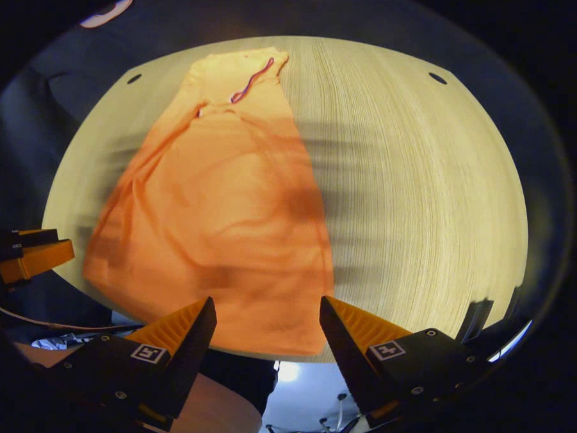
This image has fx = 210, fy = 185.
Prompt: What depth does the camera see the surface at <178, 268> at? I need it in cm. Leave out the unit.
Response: 20.2

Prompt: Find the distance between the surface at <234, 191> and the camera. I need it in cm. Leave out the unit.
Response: 22.1

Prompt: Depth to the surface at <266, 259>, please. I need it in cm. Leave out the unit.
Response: 20.4

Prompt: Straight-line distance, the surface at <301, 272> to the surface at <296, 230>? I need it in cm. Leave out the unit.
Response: 4.9

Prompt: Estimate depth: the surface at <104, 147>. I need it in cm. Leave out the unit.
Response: 26.6

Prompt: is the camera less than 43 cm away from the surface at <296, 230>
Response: yes

